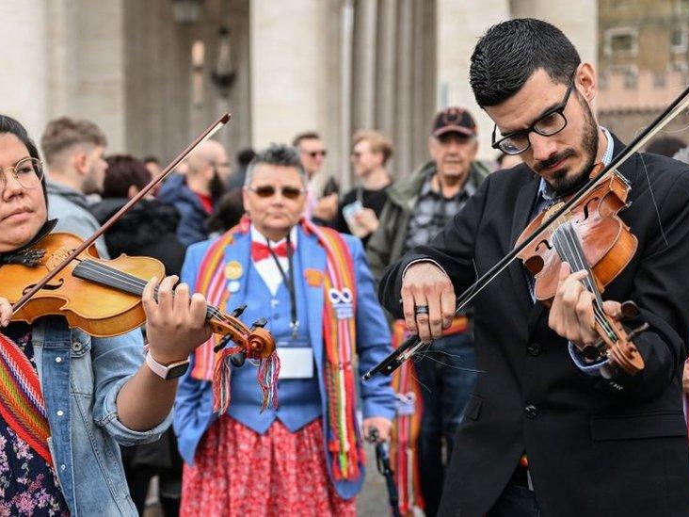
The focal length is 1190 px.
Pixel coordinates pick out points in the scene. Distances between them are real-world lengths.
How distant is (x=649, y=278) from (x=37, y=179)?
5.14 feet

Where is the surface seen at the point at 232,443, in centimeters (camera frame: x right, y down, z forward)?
(-47, 77, 497)

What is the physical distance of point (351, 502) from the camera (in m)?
5.13

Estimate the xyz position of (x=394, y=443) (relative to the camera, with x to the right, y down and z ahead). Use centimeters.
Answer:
(30, 109, 706)

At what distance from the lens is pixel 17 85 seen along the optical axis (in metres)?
19.3

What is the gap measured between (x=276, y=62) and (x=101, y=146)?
10331 millimetres

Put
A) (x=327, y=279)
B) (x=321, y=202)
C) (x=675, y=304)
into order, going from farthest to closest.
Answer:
(x=321, y=202), (x=327, y=279), (x=675, y=304)

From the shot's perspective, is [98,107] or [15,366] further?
[98,107]

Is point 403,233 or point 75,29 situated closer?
point 403,233

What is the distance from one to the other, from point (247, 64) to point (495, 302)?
2225 centimetres

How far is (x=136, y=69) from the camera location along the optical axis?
76.3 ft

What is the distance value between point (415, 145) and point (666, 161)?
29432mm

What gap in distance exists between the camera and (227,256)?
17.3ft

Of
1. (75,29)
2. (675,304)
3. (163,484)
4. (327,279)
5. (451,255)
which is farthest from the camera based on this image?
(75,29)

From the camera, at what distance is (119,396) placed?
3005 millimetres

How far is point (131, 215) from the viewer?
645 cm

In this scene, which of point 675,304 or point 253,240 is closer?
point 675,304

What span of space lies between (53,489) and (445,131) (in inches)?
181

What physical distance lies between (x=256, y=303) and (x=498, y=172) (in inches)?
83.7

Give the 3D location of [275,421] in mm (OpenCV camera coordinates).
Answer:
(-288, 677, 4959)

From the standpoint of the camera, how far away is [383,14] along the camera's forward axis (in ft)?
101

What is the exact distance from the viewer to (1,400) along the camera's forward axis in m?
2.96

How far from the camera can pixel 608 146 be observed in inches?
112
